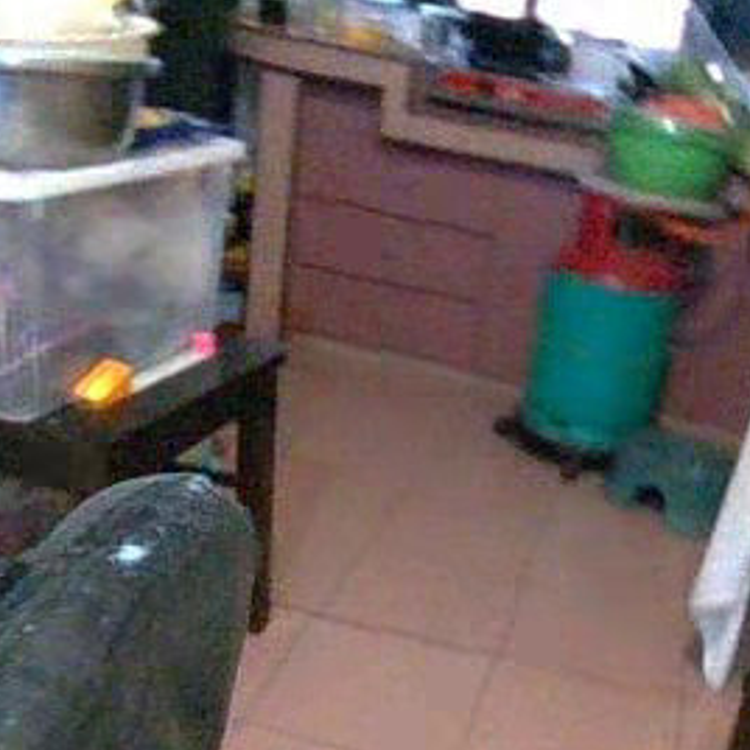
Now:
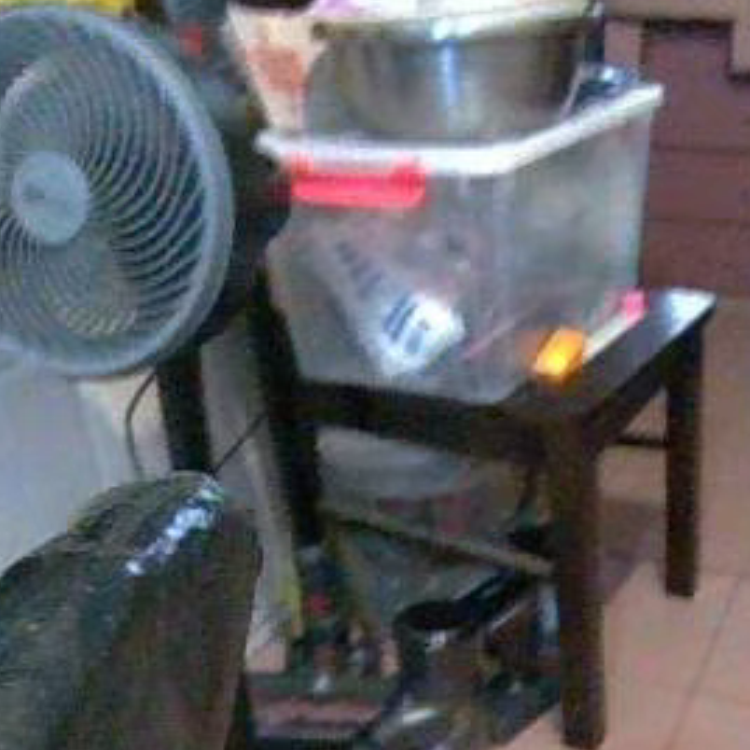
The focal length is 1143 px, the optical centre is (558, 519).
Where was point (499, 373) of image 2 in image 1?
[31, 395]
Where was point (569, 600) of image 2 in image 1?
hidden
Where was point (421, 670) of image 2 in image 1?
out of view
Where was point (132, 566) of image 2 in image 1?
on the gripper
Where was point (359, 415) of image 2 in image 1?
out of view
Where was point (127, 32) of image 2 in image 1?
out of view
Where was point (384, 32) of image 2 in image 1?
out of view
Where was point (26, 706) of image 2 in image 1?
on the gripper
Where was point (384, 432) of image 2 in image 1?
out of view
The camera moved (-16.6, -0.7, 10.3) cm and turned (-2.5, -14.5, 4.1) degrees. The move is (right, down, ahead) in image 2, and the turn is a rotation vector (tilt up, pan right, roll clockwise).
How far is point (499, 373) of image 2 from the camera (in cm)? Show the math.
Same point in image 1: (31, 395)
Lens distortion: small
With the camera's turn undone = (31, 395) rotated by (2.5, 14.5, -4.1) degrees = (341, 381)
Disparity in x = 341 − 499 = -158 px
Pixels from centre = 341 − 558 = -217 px
Depth = (focal length × move right − pixels from centre × move ahead) / disparity = (1143 × (-16.6) − (-217) × 10.3) / (-158) = (-18973.8 − (-2235.1)) / (-158) = -16738.7 / (-158) = 105.9 cm
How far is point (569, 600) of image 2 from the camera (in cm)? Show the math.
Same point in image 1: hidden, so can't triangulate
Depth by eye ≈ 115.1 cm
